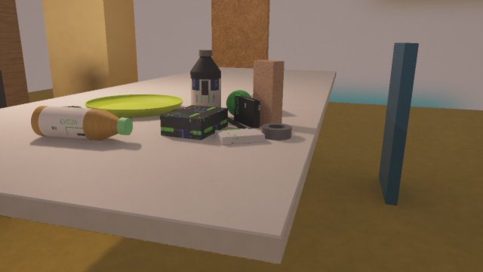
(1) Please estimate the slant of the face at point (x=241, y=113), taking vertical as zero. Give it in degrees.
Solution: roughly 0°
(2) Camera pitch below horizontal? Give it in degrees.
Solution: roughly 15°
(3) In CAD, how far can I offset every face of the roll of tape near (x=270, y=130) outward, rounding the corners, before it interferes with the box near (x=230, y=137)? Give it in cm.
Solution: roughly 0.7 centimetres
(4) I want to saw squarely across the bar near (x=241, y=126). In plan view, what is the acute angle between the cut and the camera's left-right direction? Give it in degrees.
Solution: roughly 22°
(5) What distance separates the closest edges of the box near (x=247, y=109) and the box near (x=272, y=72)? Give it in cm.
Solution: roughly 0.5 centimetres
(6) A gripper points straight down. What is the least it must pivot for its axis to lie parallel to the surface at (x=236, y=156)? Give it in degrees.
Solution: roughly 90°
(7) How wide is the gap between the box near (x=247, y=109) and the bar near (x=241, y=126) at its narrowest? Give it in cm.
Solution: roughly 0.7 centimetres
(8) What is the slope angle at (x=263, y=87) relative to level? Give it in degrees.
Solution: roughly 90°
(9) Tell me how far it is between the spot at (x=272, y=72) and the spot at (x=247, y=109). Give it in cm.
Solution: roughly 9.2 centimetres
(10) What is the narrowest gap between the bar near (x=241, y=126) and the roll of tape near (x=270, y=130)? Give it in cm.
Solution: roughly 4.5 centimetres
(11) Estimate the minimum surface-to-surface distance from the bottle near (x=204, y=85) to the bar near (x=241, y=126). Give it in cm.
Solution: roughly 1.3 centimetres
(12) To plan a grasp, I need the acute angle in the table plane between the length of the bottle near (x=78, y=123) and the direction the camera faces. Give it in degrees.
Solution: roughly 78°
